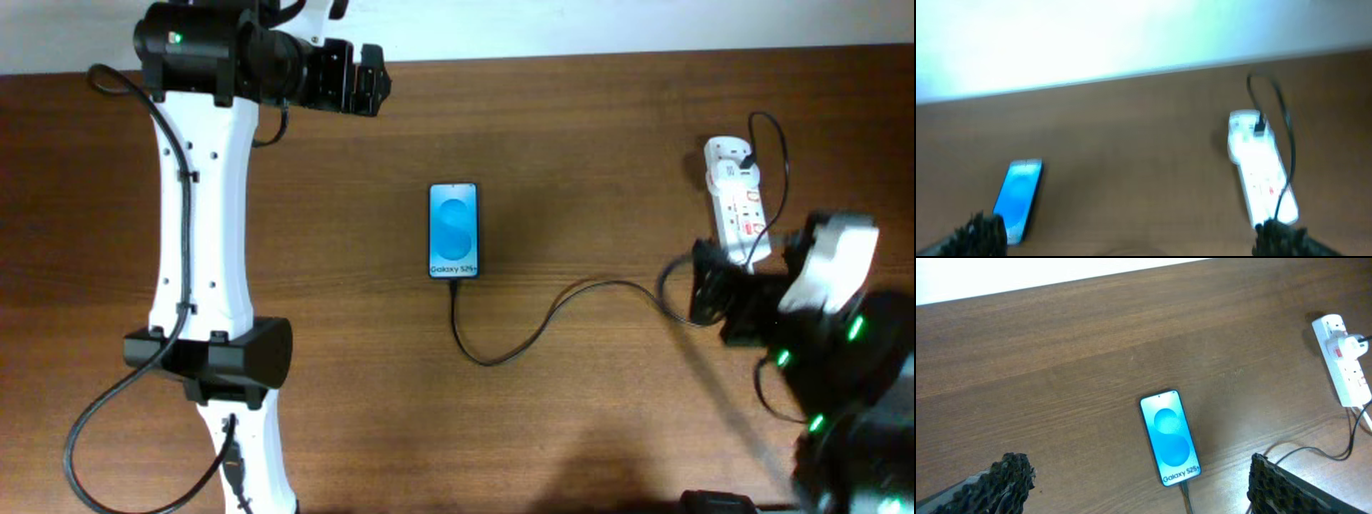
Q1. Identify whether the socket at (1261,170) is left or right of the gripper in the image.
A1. Right.

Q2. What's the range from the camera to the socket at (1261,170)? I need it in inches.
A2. Roughly 16.7 inches.

